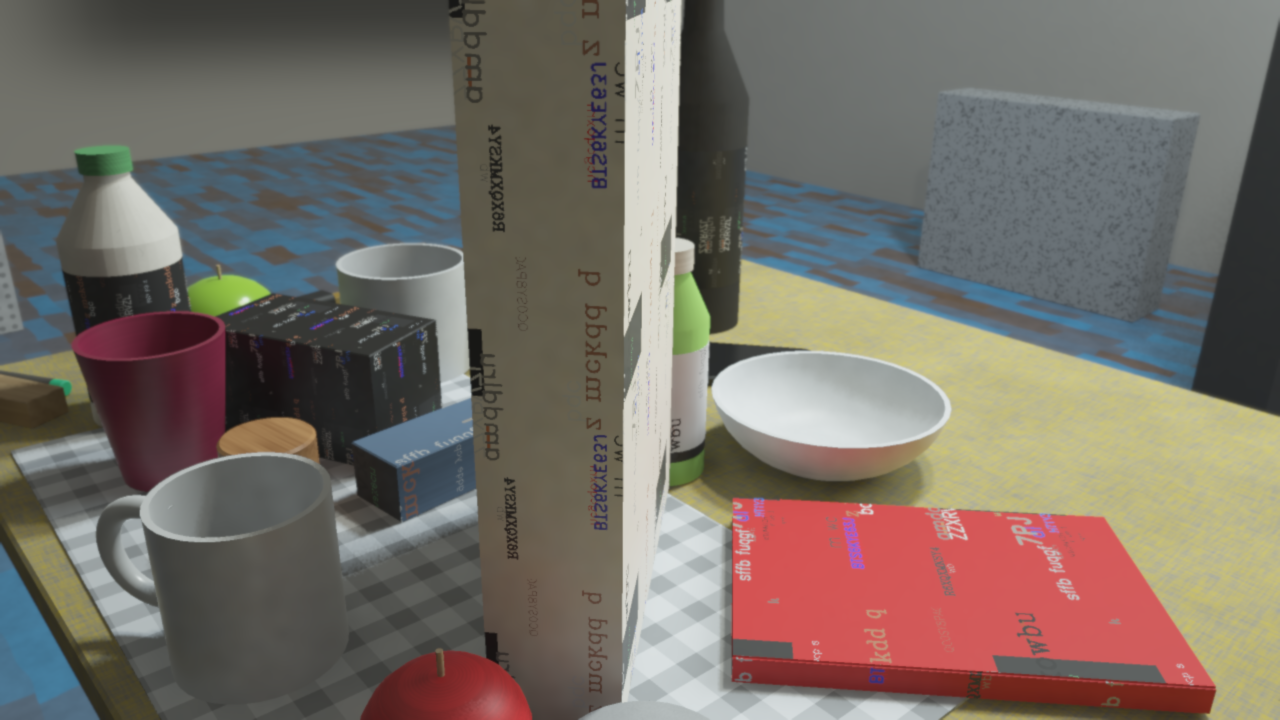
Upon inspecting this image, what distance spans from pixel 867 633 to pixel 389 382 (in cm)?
30.9

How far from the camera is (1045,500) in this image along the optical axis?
1.891 feet

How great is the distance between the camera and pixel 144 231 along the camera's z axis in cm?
61.2

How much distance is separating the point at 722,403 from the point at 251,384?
0.949 feet

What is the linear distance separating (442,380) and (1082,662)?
45.8 centimetres

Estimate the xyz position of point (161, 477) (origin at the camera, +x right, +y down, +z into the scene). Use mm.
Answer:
(-271, 66, 566)

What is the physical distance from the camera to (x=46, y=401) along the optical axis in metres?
0.654

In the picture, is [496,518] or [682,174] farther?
[682,174]

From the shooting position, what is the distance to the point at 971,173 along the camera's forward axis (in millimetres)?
2956

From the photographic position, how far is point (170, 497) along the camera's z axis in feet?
1.398

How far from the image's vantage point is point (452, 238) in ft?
11.290

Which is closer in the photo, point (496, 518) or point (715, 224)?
point (496, 518)

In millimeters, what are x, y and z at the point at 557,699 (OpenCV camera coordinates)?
(-33, 135, 398)

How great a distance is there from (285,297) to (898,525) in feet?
1.360

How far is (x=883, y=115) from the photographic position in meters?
3.959

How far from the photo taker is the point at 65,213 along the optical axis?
12.159ft
